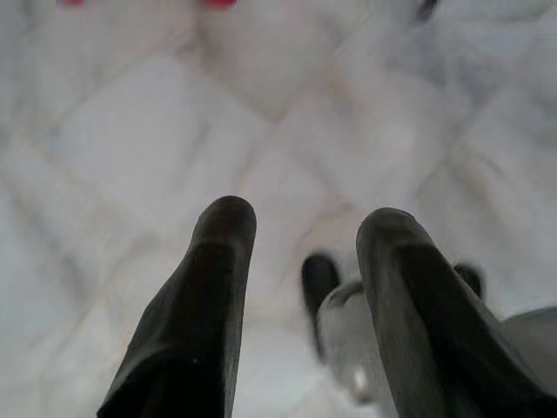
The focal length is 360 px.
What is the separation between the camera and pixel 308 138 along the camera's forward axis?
633 millimetres

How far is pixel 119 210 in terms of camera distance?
63.6 centimetres

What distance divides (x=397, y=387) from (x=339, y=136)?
1.928ft

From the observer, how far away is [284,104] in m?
0.636

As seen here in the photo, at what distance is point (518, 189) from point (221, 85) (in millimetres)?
569

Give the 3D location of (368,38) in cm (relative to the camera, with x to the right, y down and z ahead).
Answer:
(16.4, -30.8, 64.2)

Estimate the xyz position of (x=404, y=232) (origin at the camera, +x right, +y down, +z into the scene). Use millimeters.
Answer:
(29, 6, 82)

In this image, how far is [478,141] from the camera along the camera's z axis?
633mm

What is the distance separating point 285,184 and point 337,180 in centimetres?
9.4

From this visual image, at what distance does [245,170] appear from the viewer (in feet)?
2.072

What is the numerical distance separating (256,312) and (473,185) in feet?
1.476

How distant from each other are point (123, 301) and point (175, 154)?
0.281 metres

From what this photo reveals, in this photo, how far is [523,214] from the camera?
625 mm

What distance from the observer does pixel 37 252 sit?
2.095 ft

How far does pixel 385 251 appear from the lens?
0.081 m

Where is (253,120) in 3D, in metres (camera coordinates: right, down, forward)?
(-0.046, -0.156, 0.636)

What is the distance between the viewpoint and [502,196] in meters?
0.628

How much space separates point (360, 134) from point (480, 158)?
0.223 m
